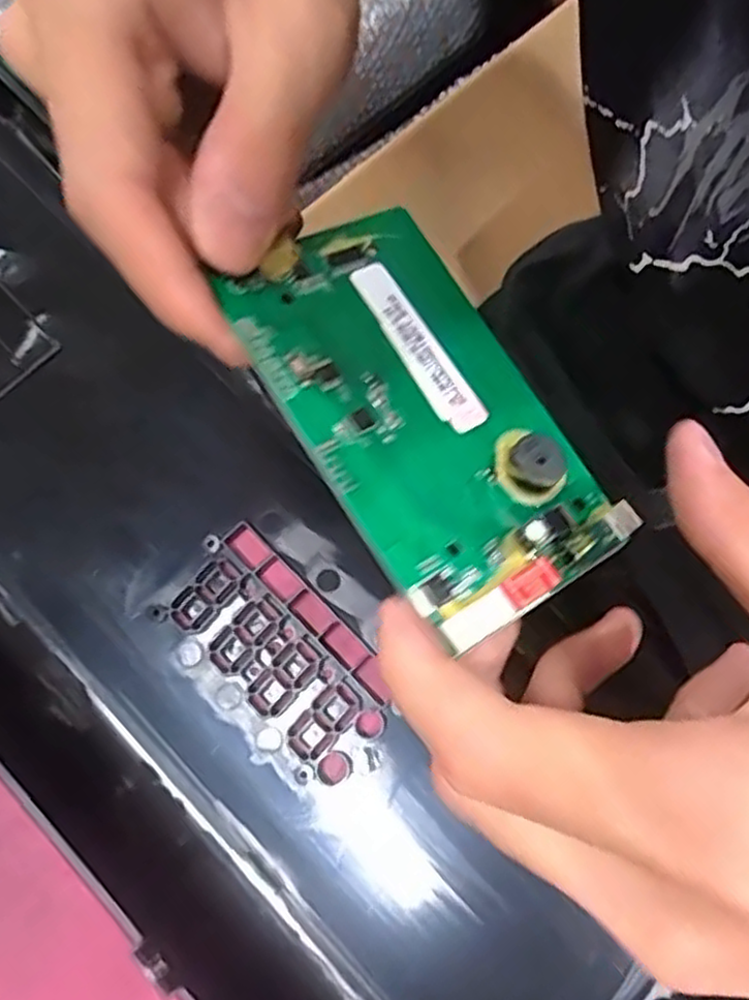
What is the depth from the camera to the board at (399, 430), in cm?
17.7
